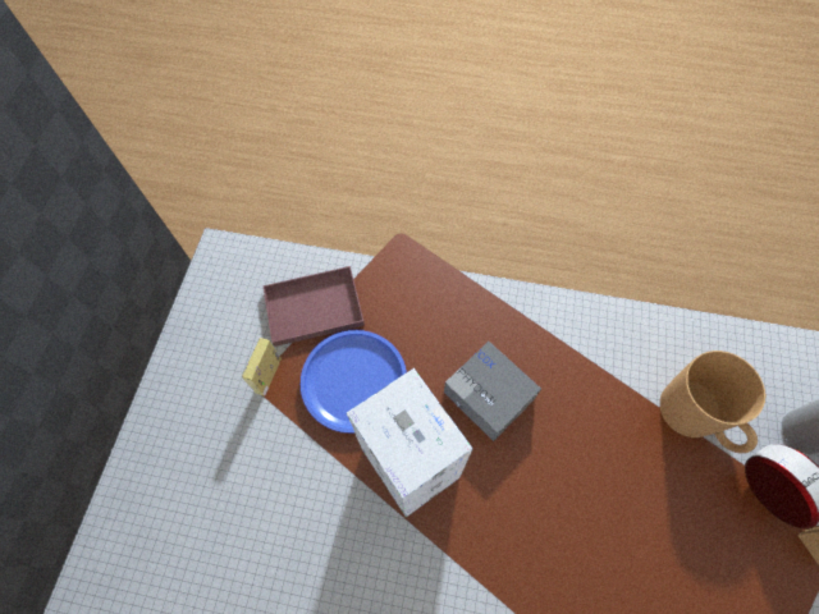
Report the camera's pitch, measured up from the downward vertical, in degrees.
25
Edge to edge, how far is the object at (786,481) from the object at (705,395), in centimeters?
0.6
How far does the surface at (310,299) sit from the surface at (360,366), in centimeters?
11.8
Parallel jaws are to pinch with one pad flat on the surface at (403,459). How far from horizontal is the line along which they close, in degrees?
90
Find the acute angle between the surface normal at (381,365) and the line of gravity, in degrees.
1
